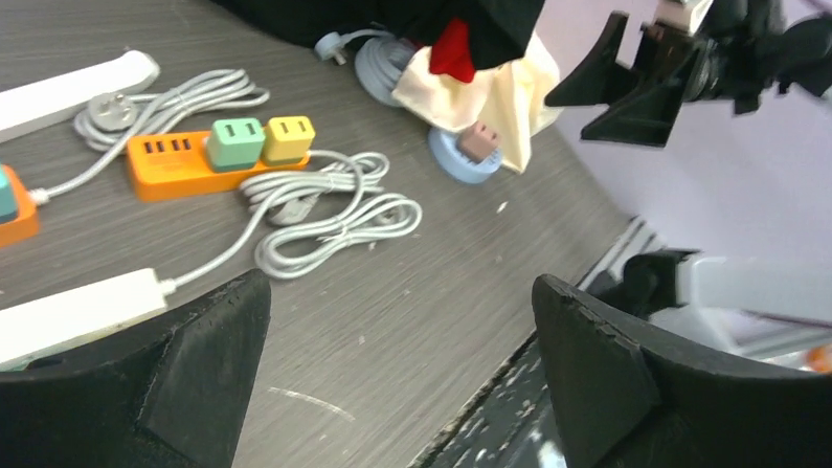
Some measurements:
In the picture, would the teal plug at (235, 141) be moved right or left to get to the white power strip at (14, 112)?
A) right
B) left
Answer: B
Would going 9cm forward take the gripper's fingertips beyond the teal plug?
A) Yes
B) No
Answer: B
